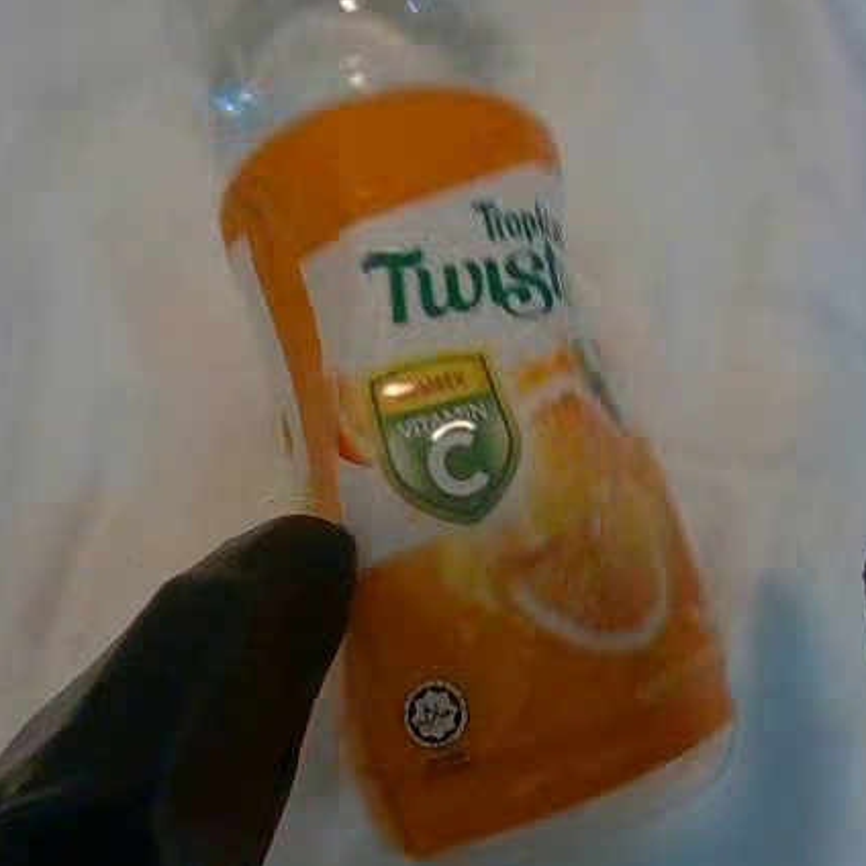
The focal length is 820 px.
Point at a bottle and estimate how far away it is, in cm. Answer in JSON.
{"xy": [538, 693], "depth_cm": 10.4}
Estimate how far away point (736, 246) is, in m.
0.179
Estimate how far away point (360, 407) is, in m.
0.112
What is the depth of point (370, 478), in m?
0.110
